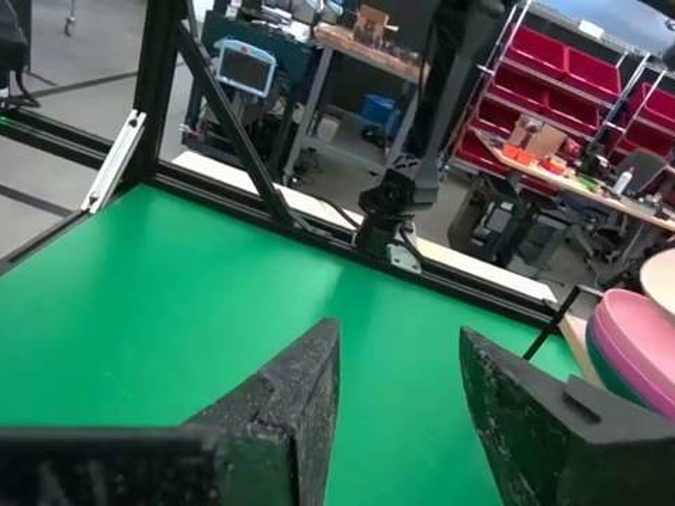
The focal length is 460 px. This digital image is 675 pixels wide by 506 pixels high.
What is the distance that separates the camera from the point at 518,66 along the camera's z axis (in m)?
3.482

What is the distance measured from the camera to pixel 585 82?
3494 millimetres

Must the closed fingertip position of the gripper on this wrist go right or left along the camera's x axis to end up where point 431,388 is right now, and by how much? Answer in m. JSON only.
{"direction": "right", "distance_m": 0.088}

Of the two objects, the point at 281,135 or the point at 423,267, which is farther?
the point at 281,135

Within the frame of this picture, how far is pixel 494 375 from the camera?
0.271 ft

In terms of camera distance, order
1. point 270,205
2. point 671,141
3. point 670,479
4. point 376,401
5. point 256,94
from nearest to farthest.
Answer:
point 670,479
point 376,401
point 270,205
point 256,94
point 671,141

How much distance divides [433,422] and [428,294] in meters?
0.234

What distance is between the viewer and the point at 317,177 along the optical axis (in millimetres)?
2860

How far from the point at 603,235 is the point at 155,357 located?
12.692ft

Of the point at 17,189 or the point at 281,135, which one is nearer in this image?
the point at 17,189

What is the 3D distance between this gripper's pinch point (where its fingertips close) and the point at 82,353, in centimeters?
34.9

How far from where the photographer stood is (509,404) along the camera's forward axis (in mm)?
76

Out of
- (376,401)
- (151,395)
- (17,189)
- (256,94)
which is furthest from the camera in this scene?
(256,94)

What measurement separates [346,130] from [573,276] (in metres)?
1.826

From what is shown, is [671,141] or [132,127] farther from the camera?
[671,141]

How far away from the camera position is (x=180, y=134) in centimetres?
252.4

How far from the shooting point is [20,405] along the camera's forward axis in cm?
32.0

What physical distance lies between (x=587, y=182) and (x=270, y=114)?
2029 millimetres

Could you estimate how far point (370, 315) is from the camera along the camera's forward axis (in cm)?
56.1

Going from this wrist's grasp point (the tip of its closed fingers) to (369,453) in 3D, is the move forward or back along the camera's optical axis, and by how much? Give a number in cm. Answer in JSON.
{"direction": "forward", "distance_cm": 28.3}

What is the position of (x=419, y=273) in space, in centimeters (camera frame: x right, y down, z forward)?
(12.0, 3.0, 66.0)

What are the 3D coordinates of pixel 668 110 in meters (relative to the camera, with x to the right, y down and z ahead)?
(2.705, -1.166, 3.617)

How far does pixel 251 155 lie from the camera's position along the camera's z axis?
59.9 cm

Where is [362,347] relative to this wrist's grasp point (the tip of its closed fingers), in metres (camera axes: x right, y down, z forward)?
(0.014, 0.086, 0.395)

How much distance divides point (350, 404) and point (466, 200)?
277.6cm

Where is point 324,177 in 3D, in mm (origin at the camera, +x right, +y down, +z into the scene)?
(-82, -477, 2895)

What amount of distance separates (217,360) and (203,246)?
7.24 inches
